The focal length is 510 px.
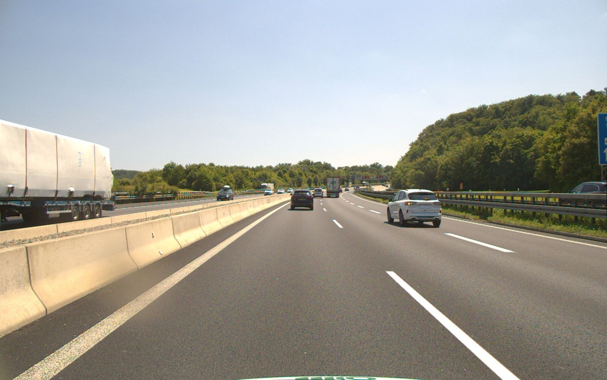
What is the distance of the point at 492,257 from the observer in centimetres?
1236

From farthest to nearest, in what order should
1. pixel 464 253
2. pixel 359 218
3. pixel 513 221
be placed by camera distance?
1. pixel 359 218
2. pixel 513 221
3. pixel 464 253

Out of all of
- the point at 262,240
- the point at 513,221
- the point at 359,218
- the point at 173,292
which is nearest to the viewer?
the point at 173,292

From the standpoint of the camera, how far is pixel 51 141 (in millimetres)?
22750

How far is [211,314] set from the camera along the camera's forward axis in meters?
6.48

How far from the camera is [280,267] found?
33.4 feet

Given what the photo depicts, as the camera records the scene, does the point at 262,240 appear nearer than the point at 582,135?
Yes

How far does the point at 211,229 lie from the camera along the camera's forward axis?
17.7 m

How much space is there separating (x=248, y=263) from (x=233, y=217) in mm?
13475

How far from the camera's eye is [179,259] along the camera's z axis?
36.4ft

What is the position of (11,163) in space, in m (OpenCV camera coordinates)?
(-11.32, -0.85, 19.48)

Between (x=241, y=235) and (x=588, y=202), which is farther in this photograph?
(x=588, y=202)

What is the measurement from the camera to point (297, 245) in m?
14.5

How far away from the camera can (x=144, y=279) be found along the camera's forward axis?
8523mm

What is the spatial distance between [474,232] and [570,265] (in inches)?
337

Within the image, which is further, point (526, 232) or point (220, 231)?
point (526, 232)

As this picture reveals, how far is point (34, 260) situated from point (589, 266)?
10.3 meters

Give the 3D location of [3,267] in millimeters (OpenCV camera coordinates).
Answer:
(-3320, 837, 5569)

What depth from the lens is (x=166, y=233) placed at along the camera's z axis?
12.3 m

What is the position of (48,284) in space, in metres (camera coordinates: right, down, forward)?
(-3.28, 1.18, 6.45)

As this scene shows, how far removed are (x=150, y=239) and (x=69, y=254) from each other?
388 cm

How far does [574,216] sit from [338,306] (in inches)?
745

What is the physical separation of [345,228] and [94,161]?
1485 centimetres
